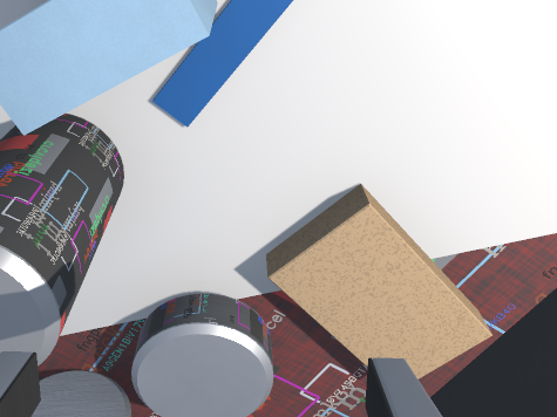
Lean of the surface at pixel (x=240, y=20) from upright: 90 degrees
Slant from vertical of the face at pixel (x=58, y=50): 90 degrees
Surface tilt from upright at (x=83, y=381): 0 degrees
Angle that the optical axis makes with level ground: 60 degrees
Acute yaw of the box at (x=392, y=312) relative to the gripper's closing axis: 47 degrees
